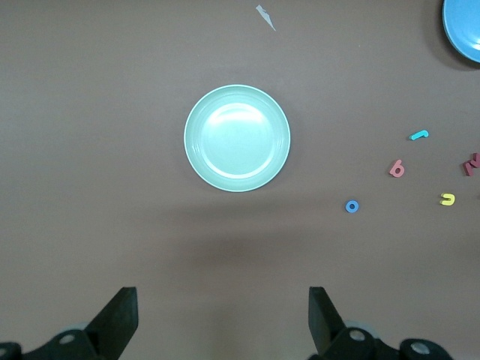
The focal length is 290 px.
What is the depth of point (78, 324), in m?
0.610
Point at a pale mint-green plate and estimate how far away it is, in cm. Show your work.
Pixel: (237, 130)
Edge pixels: (237, 85), (237, 191)
Size in pixels = 191 - 85 = 106 px
Actual size ≈ 19.6 cm
Distance = focal length · actual size / size in pixels = 290 · 19.6 / 106 = 53.6 cm
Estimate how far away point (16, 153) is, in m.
0.565
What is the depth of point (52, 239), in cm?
59.2
